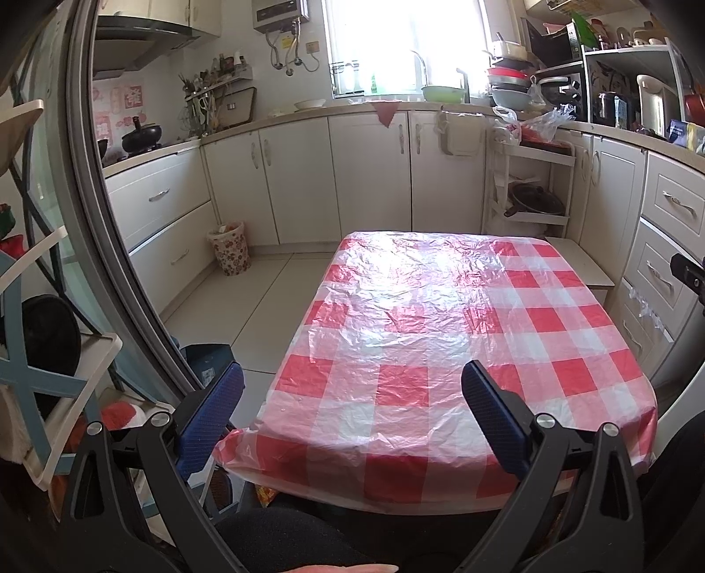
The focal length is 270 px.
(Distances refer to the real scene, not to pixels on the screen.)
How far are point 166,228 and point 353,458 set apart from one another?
4.274 ft

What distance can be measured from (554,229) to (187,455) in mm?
1398

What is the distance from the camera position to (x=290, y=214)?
1.403 m

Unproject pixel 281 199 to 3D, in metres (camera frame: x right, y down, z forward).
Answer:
(-0.370, -0.458, 1.360)

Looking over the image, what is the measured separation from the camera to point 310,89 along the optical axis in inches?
56.61

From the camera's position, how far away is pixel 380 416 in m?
0.242

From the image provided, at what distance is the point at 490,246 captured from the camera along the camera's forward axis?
0.526 meters

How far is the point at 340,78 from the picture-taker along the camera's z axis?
56.61 inches

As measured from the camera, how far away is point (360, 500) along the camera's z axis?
0.658 feet

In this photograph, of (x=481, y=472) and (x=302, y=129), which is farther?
(x=302, y=129)

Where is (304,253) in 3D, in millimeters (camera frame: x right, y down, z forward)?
(-268, -187, 1532)

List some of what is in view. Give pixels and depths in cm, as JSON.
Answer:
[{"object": "small patterned waste basket", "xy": [229, 249], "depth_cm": 135.3}]

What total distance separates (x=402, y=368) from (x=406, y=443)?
0.308ft

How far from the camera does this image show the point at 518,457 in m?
0.057

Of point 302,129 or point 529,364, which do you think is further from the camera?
point 302,129

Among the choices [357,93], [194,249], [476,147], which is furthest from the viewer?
[357,93]

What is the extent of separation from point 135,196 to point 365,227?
1133 mm

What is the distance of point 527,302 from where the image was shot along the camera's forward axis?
365mm
